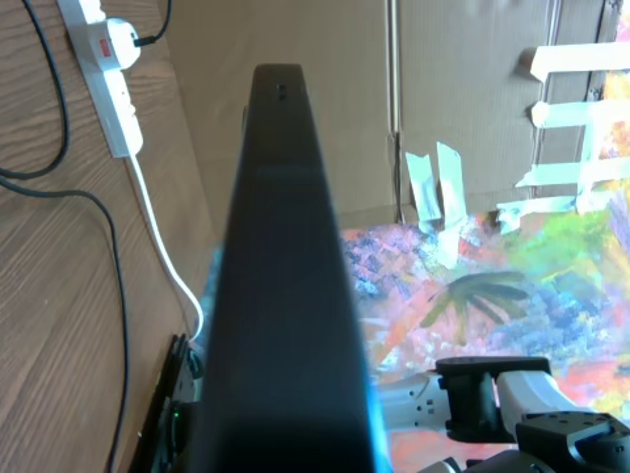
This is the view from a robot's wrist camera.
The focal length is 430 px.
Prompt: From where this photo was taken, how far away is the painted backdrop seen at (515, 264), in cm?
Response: 112.0 centimeters

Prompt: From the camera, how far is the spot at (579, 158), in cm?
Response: 100.0 centimeters

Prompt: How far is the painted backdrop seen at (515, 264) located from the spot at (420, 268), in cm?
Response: 23.9 centimeters

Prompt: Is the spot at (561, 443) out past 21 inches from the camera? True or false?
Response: False

